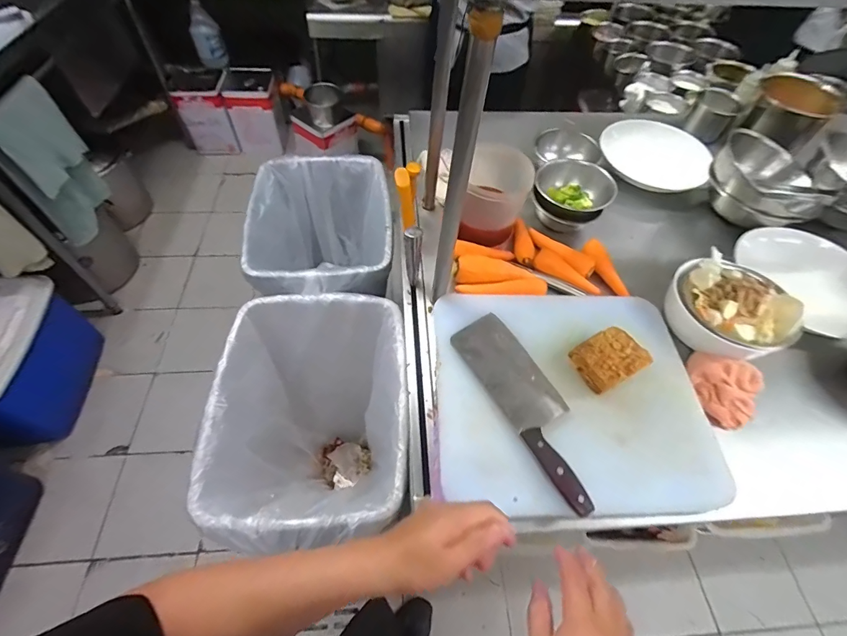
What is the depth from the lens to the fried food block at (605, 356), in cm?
58.8
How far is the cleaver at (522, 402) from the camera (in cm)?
56.1
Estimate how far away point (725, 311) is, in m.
0.617
